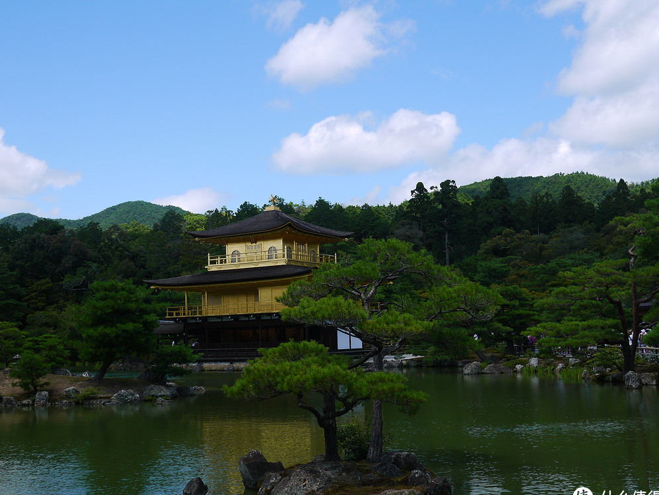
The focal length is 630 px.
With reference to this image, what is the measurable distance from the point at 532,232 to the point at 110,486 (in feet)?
209

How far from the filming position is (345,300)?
9871mm

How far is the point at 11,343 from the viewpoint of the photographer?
1027 inches

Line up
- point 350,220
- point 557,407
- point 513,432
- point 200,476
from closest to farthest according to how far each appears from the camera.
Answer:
point 200,476 → point 513,432 → point 557,407 → point 350,220

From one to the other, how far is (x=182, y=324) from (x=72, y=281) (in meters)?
16.1

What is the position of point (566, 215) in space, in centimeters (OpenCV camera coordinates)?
(2563, -345, 6769)

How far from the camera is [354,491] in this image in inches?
371

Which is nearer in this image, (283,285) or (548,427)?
(548,427)

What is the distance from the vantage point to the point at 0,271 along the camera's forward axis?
44.2m

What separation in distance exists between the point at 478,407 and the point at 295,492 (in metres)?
10.7

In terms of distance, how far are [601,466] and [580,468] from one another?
0.39 metres

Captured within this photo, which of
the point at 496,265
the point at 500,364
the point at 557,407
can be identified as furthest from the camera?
the point at 496,265

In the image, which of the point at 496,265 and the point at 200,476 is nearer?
the point at 200,476

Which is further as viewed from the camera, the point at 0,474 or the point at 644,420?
the point at 644,420

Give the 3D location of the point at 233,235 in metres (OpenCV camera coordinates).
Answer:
(-5.87, -0.73, 38.15)

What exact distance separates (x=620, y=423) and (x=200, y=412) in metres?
12.0

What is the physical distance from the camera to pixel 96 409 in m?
21.1

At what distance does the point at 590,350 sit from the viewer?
28294 mm

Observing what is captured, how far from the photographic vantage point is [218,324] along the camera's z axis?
38102 mm

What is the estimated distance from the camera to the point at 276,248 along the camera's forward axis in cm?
3811

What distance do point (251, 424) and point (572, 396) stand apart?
10.8 metres

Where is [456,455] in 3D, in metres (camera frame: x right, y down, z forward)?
(2.52, 4.13, 12.45)

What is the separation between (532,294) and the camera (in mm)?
38888
